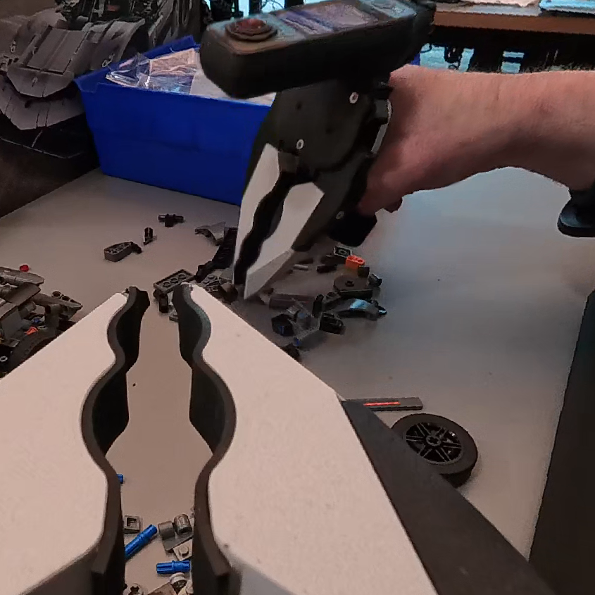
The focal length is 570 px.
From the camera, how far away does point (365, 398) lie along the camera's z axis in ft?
1.179

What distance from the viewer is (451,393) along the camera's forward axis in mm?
371

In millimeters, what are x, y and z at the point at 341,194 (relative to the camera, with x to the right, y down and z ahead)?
(18, -57, 348)

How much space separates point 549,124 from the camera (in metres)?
0.377

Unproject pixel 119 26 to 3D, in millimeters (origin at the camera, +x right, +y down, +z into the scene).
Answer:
(-198, -289, 610)

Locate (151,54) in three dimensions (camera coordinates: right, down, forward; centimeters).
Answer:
(-17.5, -27.5, 65.3)

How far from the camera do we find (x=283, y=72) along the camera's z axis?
0.298 m

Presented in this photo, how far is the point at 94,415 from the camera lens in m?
0.086

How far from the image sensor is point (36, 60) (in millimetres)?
523

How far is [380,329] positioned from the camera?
1.378 ft

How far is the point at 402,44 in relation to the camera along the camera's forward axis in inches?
13.11

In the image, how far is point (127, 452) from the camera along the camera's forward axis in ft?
0.998
